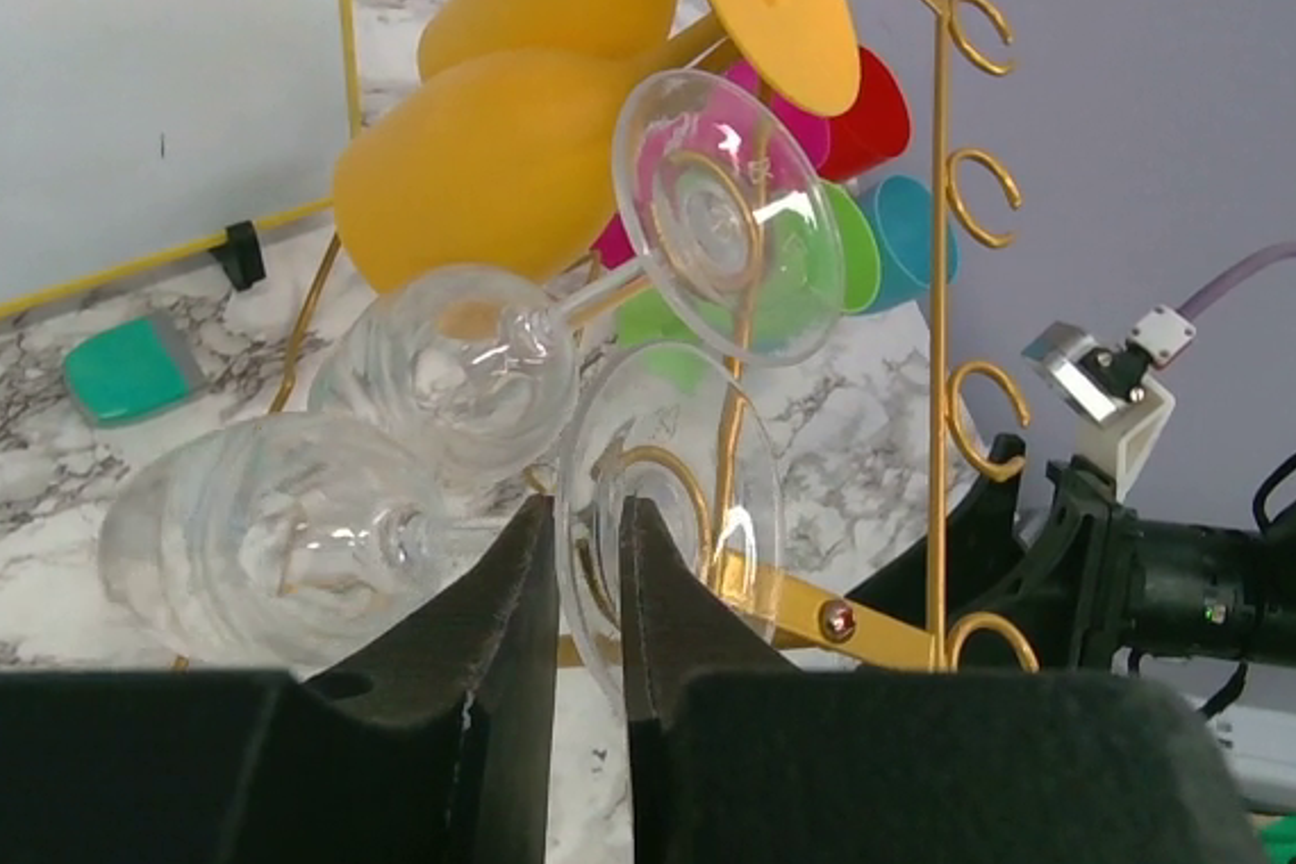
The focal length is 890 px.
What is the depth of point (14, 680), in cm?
3.3
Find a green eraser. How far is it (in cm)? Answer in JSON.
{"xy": [133, 371], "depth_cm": 41.2}
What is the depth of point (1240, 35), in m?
0.647
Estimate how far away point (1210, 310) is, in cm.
72.7
